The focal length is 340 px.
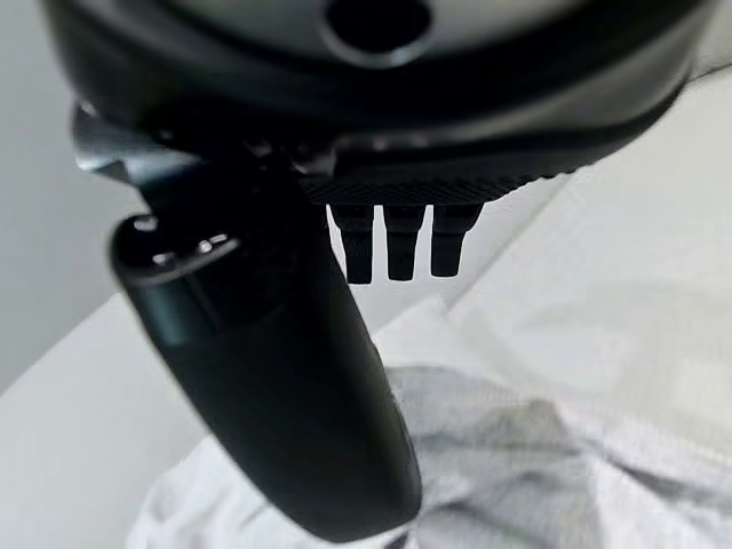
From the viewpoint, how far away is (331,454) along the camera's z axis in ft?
0.246

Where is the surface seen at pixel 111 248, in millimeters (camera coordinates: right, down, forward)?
(-42, -6, 57)

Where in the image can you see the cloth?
(549, 459)

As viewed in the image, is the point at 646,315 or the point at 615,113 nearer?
the point at 615,113

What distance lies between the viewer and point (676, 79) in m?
0.064

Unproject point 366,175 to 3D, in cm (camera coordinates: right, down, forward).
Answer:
(0.0, -2.1, 6.4)

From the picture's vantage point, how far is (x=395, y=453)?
0.086 m

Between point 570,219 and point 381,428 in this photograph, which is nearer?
point 381,428

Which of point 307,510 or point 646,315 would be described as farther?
point 646,315

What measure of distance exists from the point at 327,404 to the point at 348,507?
1.26 inches

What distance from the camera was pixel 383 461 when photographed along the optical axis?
0.082 m

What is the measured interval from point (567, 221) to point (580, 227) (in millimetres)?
20

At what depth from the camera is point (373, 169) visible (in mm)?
63

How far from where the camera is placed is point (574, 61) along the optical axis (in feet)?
0.171

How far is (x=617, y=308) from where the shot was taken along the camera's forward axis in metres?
0.342

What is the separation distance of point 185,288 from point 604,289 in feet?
1.357

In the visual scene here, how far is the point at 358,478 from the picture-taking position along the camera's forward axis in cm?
8.0

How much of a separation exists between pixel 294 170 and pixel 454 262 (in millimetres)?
106
